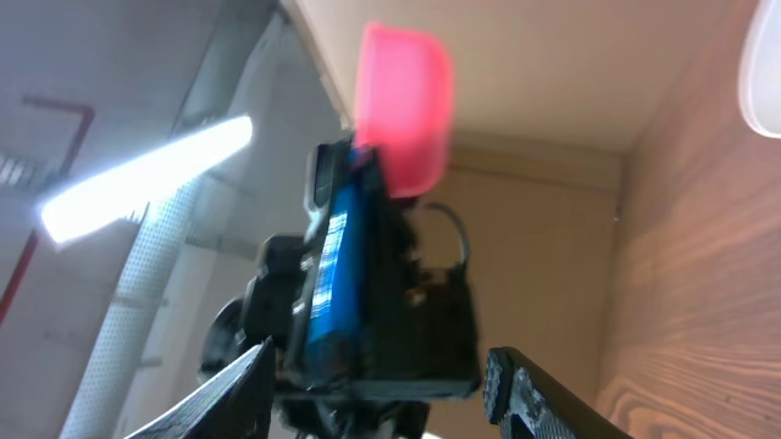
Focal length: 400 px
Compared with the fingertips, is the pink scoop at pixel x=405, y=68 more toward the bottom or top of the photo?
top
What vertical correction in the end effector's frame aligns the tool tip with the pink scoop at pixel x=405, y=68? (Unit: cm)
6 cm up
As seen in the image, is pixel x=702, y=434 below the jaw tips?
yes
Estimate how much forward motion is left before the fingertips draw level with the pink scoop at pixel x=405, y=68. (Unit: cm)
9 cm
